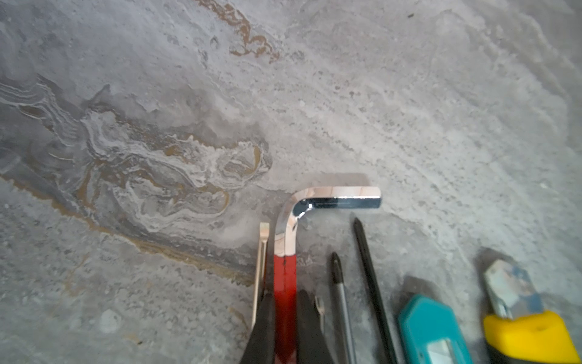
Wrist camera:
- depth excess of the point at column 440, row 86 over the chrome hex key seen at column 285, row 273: 2.2 centimetres
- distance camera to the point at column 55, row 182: 10.8 centimetres
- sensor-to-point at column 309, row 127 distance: 10.9 centimetres
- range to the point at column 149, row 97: 11.2 centimetres
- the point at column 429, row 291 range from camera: 10.0 centimetres
